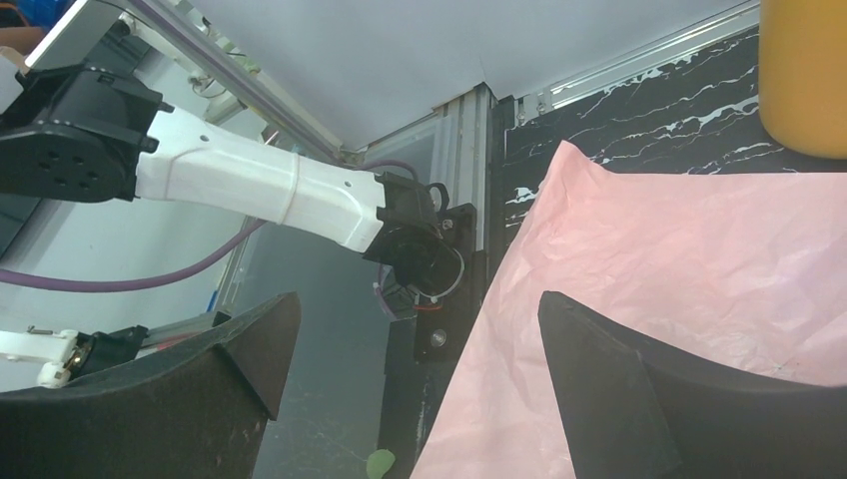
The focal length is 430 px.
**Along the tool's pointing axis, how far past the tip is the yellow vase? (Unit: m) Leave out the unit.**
0.196

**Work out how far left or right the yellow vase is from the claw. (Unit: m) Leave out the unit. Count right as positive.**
+0.245

